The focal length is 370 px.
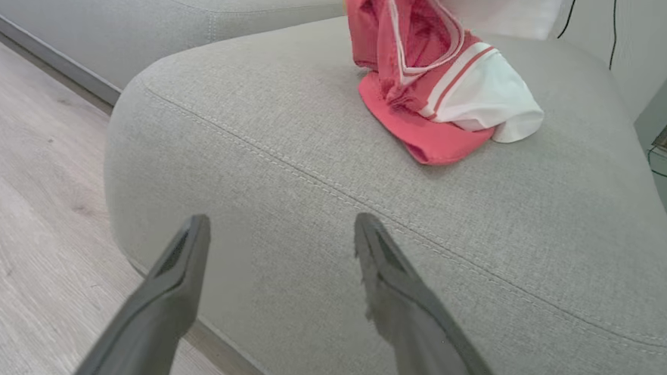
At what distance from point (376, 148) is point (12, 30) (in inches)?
48.16

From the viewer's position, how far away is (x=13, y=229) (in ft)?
1.802

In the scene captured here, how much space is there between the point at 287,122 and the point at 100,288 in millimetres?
419

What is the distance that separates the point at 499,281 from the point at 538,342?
4.3 cm

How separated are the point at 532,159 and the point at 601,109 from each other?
11.51 inches

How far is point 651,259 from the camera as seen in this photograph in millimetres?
297

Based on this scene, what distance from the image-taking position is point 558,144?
392 mm

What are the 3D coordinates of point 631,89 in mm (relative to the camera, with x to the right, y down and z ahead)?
(968, -320, 1268)

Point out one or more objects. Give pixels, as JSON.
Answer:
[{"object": "seat", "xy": [415, 253]}]

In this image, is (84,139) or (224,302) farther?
(84,139)

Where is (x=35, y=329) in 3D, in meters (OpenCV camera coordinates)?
(-0.397, 0.191, 0.445)

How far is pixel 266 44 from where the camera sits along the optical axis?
0.445 metres

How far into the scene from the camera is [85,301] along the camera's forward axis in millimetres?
495

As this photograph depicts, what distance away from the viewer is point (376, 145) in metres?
0.314

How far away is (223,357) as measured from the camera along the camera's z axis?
1.618ft

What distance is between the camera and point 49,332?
44.8 cm

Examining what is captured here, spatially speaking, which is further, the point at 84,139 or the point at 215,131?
the point at 84,139

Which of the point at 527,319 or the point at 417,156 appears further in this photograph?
the point at 417,156
